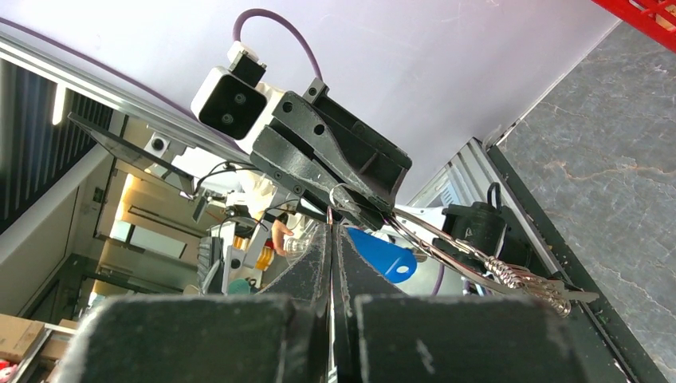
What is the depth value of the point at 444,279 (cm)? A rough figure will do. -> 65cm
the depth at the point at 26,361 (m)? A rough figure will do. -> 2.69m
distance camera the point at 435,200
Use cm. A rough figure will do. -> 77cm
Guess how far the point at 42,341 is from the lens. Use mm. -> 2825mm
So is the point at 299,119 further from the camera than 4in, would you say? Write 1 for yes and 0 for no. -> 1
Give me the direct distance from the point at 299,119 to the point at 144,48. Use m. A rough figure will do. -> 0.53m
